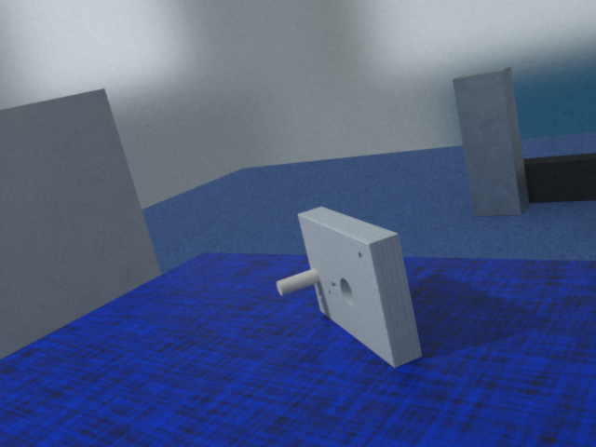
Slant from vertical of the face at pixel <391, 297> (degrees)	0
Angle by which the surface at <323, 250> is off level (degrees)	90
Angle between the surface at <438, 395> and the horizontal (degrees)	0
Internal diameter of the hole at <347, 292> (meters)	0.025
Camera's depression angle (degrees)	15
